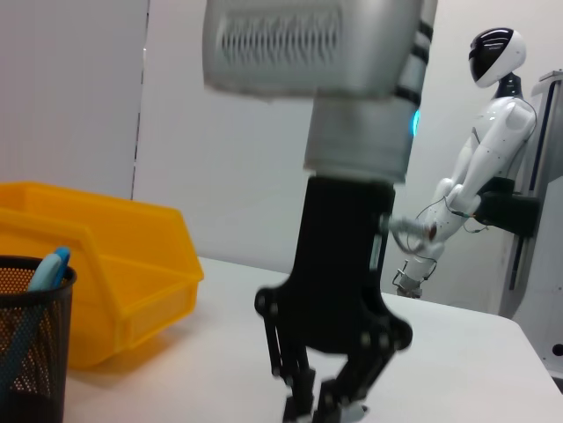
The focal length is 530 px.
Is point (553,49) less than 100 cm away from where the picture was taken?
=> no
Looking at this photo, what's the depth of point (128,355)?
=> approximately 47.6 cm
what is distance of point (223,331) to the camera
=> approximately 55.7 cm
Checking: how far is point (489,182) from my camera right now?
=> approximately 182.7 cm
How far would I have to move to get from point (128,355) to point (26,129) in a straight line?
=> approximately 30.5 cm
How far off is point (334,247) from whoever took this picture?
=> approximately 29.5 cm
